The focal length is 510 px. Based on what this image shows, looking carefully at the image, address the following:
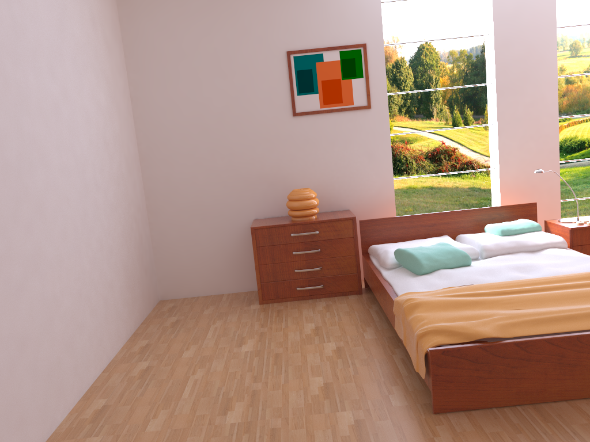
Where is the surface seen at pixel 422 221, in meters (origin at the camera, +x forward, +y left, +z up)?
(4.09, -1.02, -0.01)

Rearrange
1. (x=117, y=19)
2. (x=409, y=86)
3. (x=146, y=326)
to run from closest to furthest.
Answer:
(x=146, y=326) → (x=117, y=19) → (x=409, y=86)

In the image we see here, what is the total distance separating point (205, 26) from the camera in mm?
4084

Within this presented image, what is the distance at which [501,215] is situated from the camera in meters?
4.10

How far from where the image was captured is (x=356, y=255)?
13.0 ft

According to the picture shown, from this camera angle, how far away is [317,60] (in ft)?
13.6

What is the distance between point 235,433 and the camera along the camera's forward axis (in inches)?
87.8

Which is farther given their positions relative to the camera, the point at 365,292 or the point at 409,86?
the point at 409,86

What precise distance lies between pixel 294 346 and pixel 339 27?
8.37ft

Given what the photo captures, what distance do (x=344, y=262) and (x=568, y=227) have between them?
1.64 metres

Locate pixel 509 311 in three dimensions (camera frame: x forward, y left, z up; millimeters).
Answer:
(2456, -1032, -433)

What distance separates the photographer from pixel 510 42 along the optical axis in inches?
163

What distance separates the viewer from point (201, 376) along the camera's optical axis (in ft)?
9.28

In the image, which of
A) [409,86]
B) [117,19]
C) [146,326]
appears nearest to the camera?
[146,326]

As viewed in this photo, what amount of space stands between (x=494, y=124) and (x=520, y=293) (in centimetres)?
208

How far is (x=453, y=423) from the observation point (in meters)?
2.14

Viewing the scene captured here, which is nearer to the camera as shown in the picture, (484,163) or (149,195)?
(149,195)

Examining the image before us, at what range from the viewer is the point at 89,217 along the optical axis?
308cm

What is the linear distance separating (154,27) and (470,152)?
4033 mm

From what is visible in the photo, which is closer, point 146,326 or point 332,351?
point 332,351

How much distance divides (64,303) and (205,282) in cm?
181

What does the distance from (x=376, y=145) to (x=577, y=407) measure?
8.45 feet

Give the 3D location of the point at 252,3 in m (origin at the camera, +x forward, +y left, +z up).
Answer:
(4.06, 0.34, 1.73)
